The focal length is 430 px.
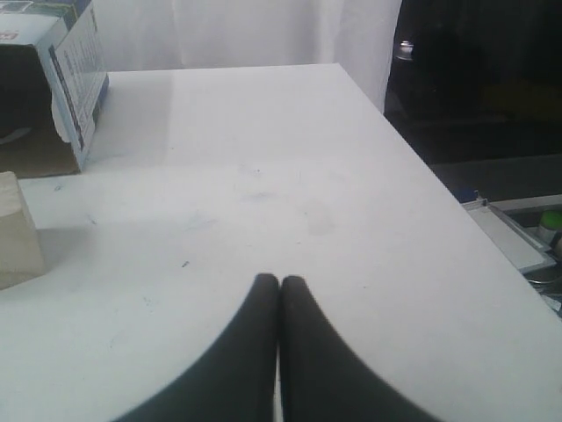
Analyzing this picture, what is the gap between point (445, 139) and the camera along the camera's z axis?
1.810 meters

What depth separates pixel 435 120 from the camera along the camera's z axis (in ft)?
6.336

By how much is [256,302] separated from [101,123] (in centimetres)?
49.7

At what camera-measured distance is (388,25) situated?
2.421ft

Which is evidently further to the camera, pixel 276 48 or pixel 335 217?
pixel 276 48

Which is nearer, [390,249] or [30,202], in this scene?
[390,249]

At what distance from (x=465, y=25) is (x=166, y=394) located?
2.143m

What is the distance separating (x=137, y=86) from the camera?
2.051 feet

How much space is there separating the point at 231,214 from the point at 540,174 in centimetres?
157.7

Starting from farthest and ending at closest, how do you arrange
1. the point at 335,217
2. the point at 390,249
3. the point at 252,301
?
the point at 335,217 > the point at 390,249 > the point at 252,301

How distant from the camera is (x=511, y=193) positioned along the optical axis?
4.927 feet

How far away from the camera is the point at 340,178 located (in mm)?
449

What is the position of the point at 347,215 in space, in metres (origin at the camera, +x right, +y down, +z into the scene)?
(0.062, 0.021, 0.400)

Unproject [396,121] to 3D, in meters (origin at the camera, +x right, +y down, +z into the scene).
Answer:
(0.513, -0.312, 1.913)

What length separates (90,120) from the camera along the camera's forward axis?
50.2cm

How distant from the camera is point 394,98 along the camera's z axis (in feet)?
6.859

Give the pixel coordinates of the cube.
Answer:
(17, 233)

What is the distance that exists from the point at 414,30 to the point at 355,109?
1581 millimetres
